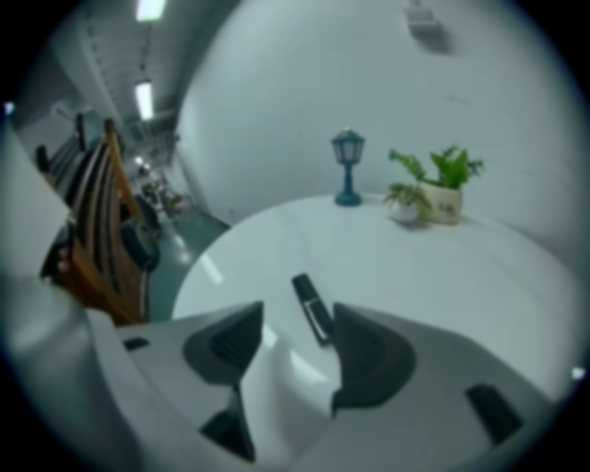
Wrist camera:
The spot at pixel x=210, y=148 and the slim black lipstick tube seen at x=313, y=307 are 1.851m apart.
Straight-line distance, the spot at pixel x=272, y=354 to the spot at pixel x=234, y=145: 1.272m.
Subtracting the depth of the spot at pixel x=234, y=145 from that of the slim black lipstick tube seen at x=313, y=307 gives -0.815m.
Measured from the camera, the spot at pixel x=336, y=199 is 0.376m away.
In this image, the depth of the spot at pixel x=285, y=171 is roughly 0.731m.
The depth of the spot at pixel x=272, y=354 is 0.104m.
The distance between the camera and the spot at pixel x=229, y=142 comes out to 0.974m.
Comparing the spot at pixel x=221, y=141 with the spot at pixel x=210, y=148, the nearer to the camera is the spot at pixel x=221, y=141.
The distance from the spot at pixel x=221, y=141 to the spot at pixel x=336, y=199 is 1.309m.
